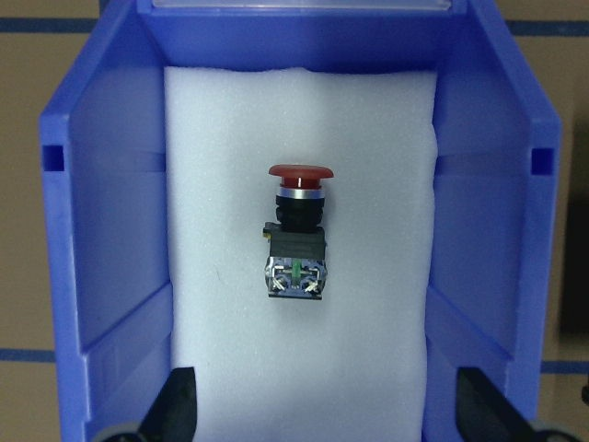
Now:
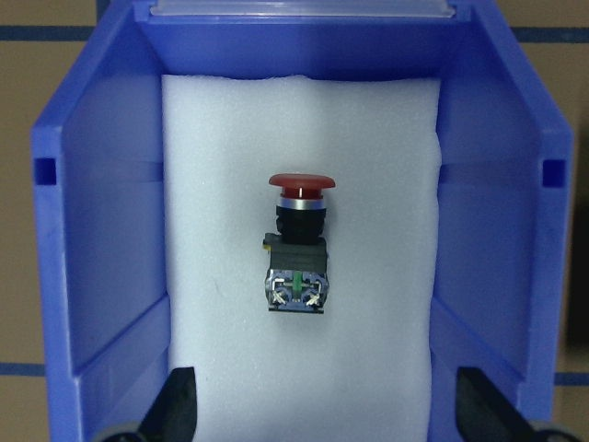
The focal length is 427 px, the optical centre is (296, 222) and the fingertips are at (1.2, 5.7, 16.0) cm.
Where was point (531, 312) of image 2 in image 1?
[519, 295]
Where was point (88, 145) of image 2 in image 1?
[94, 134]
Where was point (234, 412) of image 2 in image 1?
[234, 396]
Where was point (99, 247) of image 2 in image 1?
[105, 232]
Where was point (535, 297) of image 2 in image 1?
[523, 281]
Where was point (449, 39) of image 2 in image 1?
[446, 31]
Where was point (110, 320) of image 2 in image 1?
[116, 303]
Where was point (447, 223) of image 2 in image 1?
[443, 213]
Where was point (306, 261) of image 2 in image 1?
[305, 249]
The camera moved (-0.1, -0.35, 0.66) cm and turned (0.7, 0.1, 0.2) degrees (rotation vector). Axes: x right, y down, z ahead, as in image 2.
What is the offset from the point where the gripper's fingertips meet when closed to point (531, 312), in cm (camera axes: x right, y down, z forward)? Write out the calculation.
Match in image 1: (519, 295)
Lens distortion: small
Corrected for the turn = (519, 295) rotated by (-0.7, -0.1, -0.2) degrees = (519, 300)
Disparity in x = 519 - 531 = -12 px
Pixels from centre = 519 - 296 = 223 px
Depth = (focal length * move right - pixels from centre * move ahead) / disparity = (427 * (-0.1) - 223 * 0.66) / (-12) = (-42.7 - 147.18) / (-12) = -189.88 / (-12) = 15.8 cm
Right of the camera = (x - centre x) * depth / focal length = (531 - 296) * 15.8 / 427 = 8.7 cm
Down from the camera = (y - centre y) * depth / focal length = (312 - 222) * 15.8 / 427 = 3.3 cm
Offset = (right, down, depth) - fingertips = (8.7, 3.3, 15.8) - (1.2, 5.7, 16.0) = (7.5, -2.4, -0.2) cm
Is that point where the fingertips would close? no
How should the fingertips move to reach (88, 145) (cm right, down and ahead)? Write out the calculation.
Match in image 1: (94, 134)
Lens distortion: small
Corrected for the turn = (94, 134) rotated by (-0.7, -0.1, -0.2) degrees = (93, 140)
Disparity in x = 93 - 88 = 5 px, too small to triangulate
Estimated depth: about 18.1 cm
Right of the camera = (x - centre x) * depth / focal length = (88 - 296) * 18.1 / 427 = -8.8 cm
Down from the camera = (y - centre y) * depth / focal length = (145 - 222) * 18.1 / 427 = -3.3 cm
Offset = (right, down, depth) - fingertips = (-8.8, -3.3, 18.1) - (1.2, 5.7, 16.0) = (-10.0, -9.0, 2.1) cm
Is that point where the fingertips would close? no
